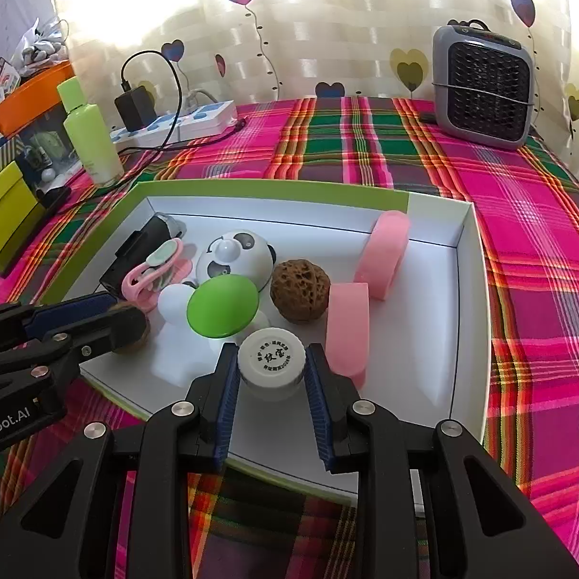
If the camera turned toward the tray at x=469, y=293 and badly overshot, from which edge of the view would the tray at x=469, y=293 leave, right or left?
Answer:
Left
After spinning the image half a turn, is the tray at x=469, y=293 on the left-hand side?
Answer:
Yes
